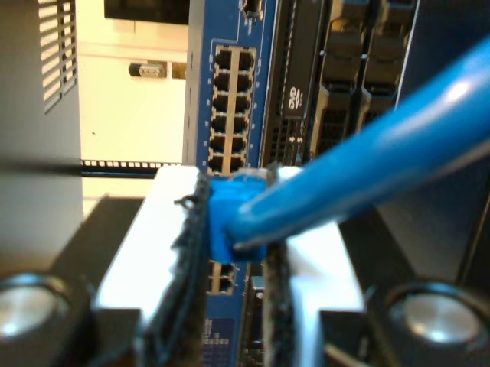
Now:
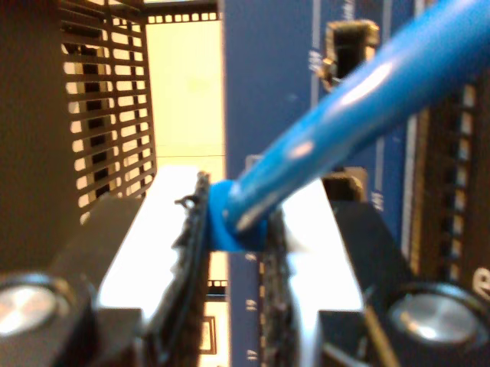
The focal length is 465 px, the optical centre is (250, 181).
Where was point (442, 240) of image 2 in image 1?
[282, 75]
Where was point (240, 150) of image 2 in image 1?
[209, 34]
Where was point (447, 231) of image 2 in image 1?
[283, 72]
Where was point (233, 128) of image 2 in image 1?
[207, 24]
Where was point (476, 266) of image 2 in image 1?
[292, 85]
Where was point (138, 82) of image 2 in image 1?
out of view
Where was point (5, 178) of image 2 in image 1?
[12, 42]
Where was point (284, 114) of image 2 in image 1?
[228, 21]
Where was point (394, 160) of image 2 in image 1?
[268, 45]
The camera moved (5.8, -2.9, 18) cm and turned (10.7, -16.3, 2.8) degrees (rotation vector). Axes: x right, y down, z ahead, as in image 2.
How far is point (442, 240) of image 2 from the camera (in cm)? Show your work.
In image 1: (282, 75)
Lens distortion: small
Corrected for the turn = (282, 75) rotated by (-10.7, 16.3, -2.8) degrees = (416, 156)
Parallax in y = 156 - 240 = -84 px
Pixels from centre = 156 - 181 = -25 px
Depth = (focal length · move down - pixels from centre · move ahead) / parallax = (465 · (-2.9) - (-25) · 18) / (-84) = (-1348.5 - (-450)) / (-84) = -898.5 / (-84) = 10.7 cm
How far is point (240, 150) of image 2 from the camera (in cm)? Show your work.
In image 1: (209, 34)
Lens distortion: small
Corrected for the turn = (209, 34) rotated by (-10.7, 16.3, -2.8) degrees = (337, 123)
Parallax in x = 337 - 240 = 97 px
Pixels from centre = 337 - 250 = 87 px
Depth = (focal length · move right - pixels from centre · move ahead) / parallax = (465 · 5.8 - 87 · 18) / 97 = (2697 - 1566) / 97 = 1131 / 97 = 11.7 cm
